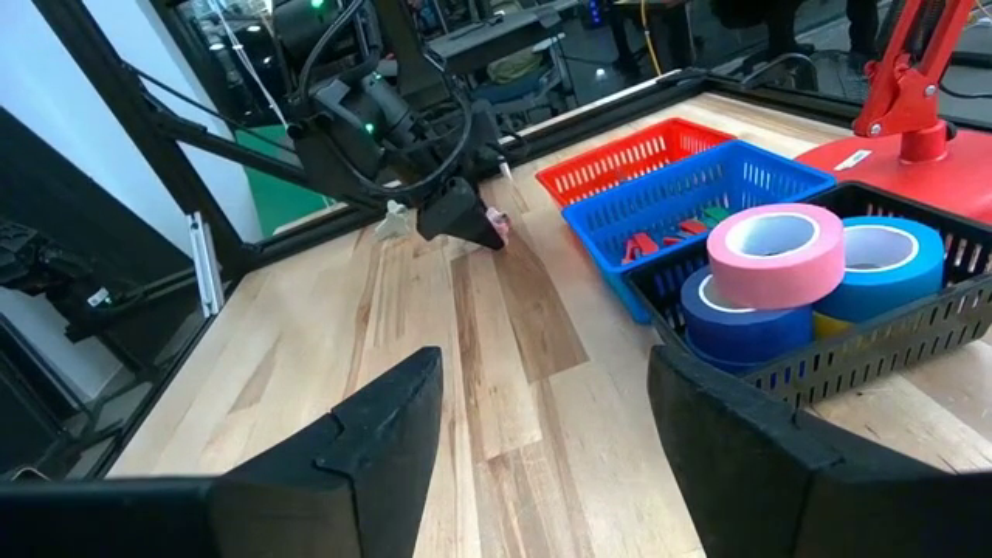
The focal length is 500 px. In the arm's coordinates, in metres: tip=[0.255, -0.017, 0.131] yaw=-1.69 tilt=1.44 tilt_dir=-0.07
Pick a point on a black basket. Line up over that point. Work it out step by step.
Black basket: pixel (935, 324)
Spot straight below the gripper: below the picture
Gap right in the picture ≈ 0.151 m
Gap up in the picture ≈ 0.099 m
Picture right, in the arm's axes = (cos(yaw), sin(yaw)) = (cos(-1.69), sin(-1.69)) = (-0.119, -0.993)
Picture up, in the arm's axes = (-sin(yaw), cos(yaw)) = (0.993, -0.119)
Move = gap right · picture right + gap up · picture up = 0.151 · (-0.119, -0.993) + 0.099 · (0.993, -0.119) = (0.080, -0.162) m
New position = tip + move = (0.255, -0.017) + (0.080, -0.162) = (0.335, -0.179) m
Length of the move = √(0.080² + (-0.162)²) = 0.181 m
Lined up already (within 0.02 m)? 0.181 ≥ 0.02, so no
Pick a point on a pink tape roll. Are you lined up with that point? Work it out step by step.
Pink tape roll: pixel (777, 245)
Spot straight below the gripper: below the picture
Gap right in the picture ≈ 0.107 m
Gap up in the picture ≈ 0.146 m
Picture right, in the arm's axes = (cos(yaw), sin(yaw)) = (cos(-1.69), sin(-1.69)) = (-0.119, -0.993)
Picture up, in the arm's axes = (-sin(yaw), cos(yaw)) = (0.993, -0.119)
Move = gap right · picture right + gap up · picture up = 0.107 · (-0.119, -0.993) + 0.146 · (0.993, -0.119) = (0.132, -0.124) m
New position = tip + move = (0.255, -0.017) + (0.132, -0.124) = (0.387, -0.141) m
Length of the move = √(0.132² + (-0.124)²) = 0.181 m
Lined up (within 0.02 m)? 0.181 ≥ 0.02, so no
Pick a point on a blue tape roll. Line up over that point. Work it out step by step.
Blue tape roll: pixel (893, 247)
Spot straight below the gripper: below the picture
Gap right in the picture ≈ 0.161 m
Gap up in the picture ≈ 0.142 m
Picture right, in the arm's axes = (cos(yaw), sin(yaw)) = (cos(-1.69), sin(-1.69)) = (-0.119, -0.993)
Picture up, in the arm's axes = (-sin(yaw), cos(yaw)) = (0.993, -0.119)
Move = gap right · picture right + gap up · picture up = 0.161 · (-0.119, -0.993) + 0.142 · (0.993, -0.119) = (0.122, -0.177) m
New position = tip + move = (0.255, -0.017) + (0.122, -0.177) = (0.377, -0.194) m
Length of the move = √(0.122² + (-0.177)²) = 0.215 m
Lined up already (within 0.02 m)? 0.215 ≥ 0.02, so no
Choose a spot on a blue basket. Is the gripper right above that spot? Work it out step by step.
Blue basket: pixel (735, 177)
Spot straight below the gripper: below the picture
Gap right in the picture ≈ 0.145 m
Gap up in the picture ≈ 0.304 m
Picture right, in the arm's axes = (cos(yaw), sin(yaw)) = (cos(-1.69), sin(-1.69)) = (-0.119, -0.993)
Picture up, in the arm's axes = (-sin(yaw), cos(yaw)) = (0.993, -0.119)
Move = gap right · picture right + gap up · picture up = 0.145 · (-0.119, -0.993) + 0.304 · (0.993, -0.119) = (0.285, -0.180) m
New position = tip + move = (0.255, -0.017) + (0.285, -0.180) = (0.540, -0.197) m
Length of the move = √(0.285² + (-0.180)²) = 0.337 m
Lined up (within 0.02 m)? 0.337 ≥ 0.02, so no
